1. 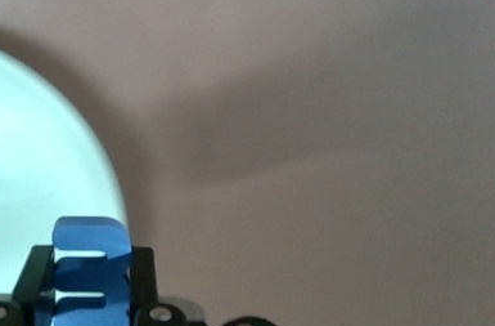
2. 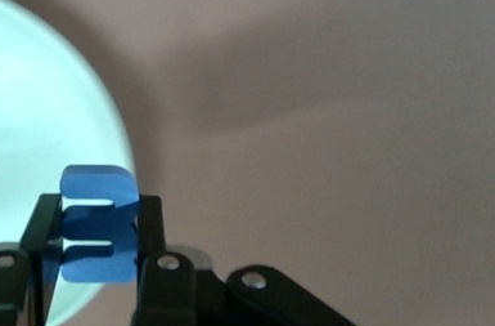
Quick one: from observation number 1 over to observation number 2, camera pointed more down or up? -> Down.
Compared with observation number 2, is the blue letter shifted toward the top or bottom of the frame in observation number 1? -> Bottom.
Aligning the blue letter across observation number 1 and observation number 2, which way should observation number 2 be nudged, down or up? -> Down.
